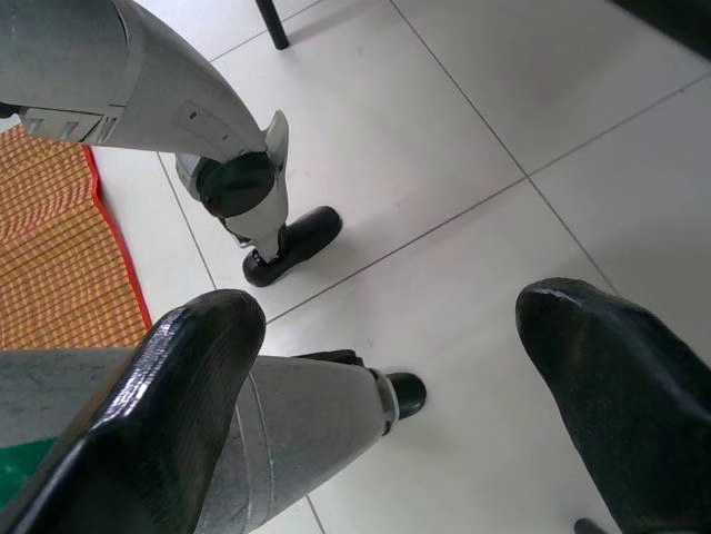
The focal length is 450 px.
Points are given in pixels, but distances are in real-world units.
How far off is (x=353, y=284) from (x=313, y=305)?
0.231 ft

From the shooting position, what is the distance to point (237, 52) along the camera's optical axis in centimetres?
86.1

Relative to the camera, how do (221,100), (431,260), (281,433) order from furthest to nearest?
1. (431,260)
2. (221,100)
3. (281,433)

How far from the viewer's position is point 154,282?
0.76m

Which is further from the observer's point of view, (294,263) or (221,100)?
(294,263)

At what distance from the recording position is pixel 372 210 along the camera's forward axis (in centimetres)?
73.4

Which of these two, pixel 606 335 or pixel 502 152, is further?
pixel 502 152

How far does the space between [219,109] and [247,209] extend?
129 millimetres

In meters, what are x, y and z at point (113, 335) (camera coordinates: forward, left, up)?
(0.737, 0.395, -0.126)

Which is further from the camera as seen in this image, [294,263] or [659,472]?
[294,263]

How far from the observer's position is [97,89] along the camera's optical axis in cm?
24.8

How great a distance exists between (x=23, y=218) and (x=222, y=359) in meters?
0.96

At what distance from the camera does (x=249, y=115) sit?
0.37 meters

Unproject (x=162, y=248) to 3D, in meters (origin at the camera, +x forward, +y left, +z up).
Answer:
(0.783, 0.333, 0.018)

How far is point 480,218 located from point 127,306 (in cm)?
59.8

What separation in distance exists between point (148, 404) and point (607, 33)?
1040 mm

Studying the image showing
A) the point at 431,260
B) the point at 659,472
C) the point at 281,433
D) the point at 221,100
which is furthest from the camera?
the point at 431,260

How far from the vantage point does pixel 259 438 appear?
0.521ft

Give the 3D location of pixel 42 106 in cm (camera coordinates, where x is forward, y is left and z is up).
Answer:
(23.5, 16.3, 8.0)

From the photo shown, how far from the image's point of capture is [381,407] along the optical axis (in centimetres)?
32.0

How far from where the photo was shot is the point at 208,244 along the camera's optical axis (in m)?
0.78

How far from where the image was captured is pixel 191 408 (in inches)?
2.68

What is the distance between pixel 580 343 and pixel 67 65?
264mm
